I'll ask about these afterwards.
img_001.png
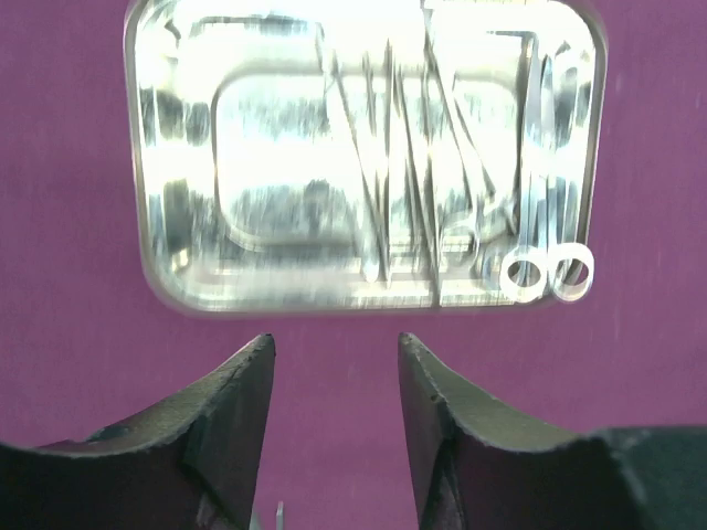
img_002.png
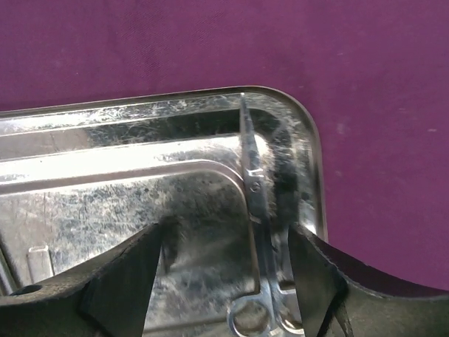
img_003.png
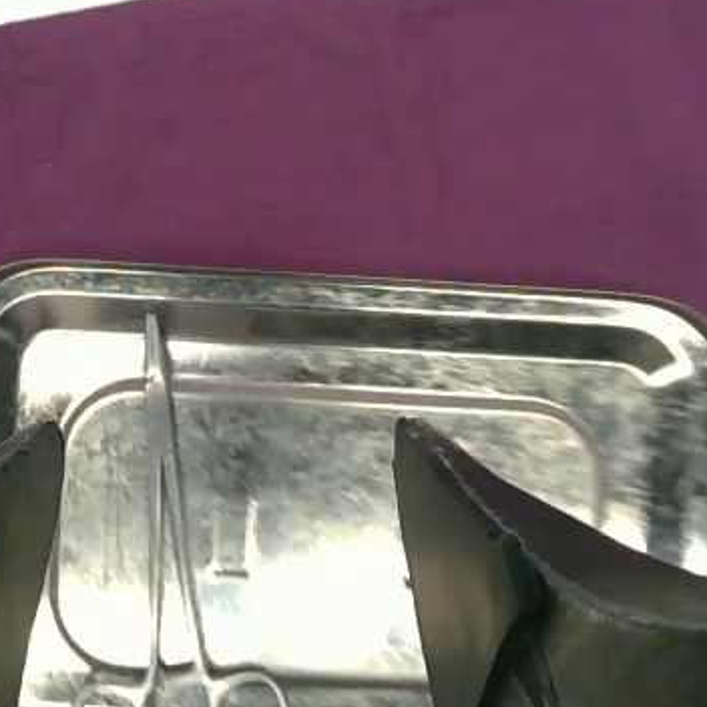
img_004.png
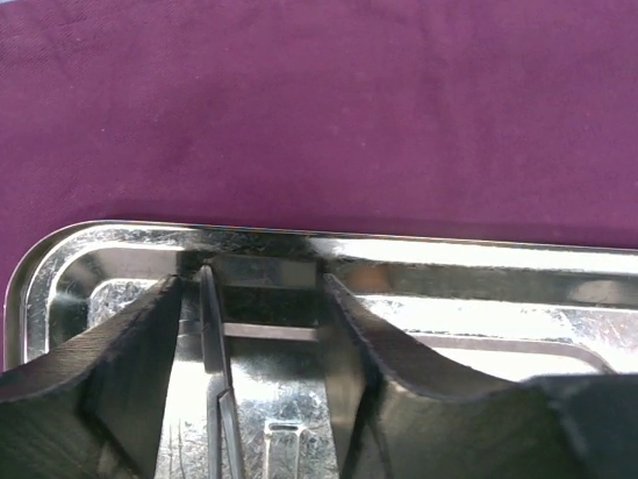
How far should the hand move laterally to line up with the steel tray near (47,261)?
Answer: left: 69mm
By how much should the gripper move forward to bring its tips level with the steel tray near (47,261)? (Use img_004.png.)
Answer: 8mm
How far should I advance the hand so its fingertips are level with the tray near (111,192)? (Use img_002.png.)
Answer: 15mm
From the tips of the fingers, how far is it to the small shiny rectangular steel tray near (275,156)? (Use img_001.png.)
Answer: 123mm
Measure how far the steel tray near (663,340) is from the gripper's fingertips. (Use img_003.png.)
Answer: 161mm
